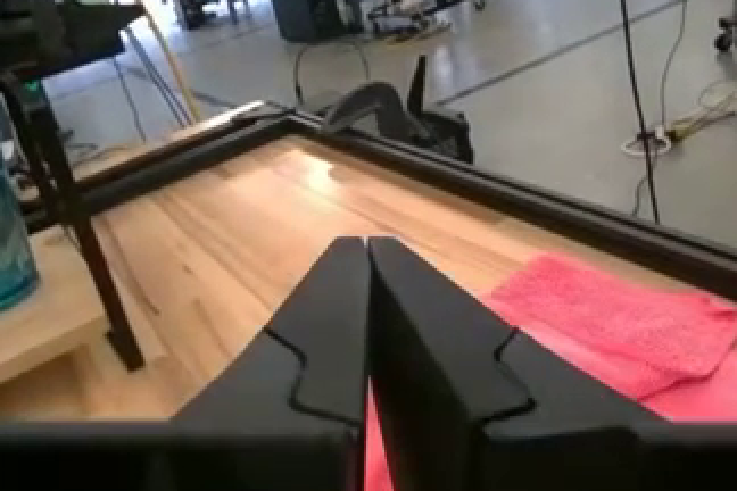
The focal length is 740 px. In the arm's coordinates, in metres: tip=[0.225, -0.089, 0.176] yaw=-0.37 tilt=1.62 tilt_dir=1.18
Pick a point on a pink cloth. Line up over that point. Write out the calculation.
Pink cloth: at (651, 339)
Spot straight below the gripper: below the picture
Gap right in the picture ≈ 0.124 m
Gap up in the picture ≈ 0.223 m
Picture right, in the arm's axes = (cos(yaw), sin(yaw)) = (cos(-0.37), sin(-0.37)) = (0.932, -0.362)
Picture up, in the arm's axes = (-sin(yaw), cos(yaw)) = (0.362, 0.932)
Move = gap right · picture right + gap up · picture up = 0.124 · (0.932, -0.362) + 0.223 · (0.362, 0.932) = (0.196, 0.163) m
New position = tip + move = (0.225, -0.089) + (0.196, 0.163) = (0.421, 0.074) m
Distance to move = √(0.196² + 0.163²) = 0.255 m
Lined up to begin with (within 0.02 m)? 0.255 ≥ 0.02, so no
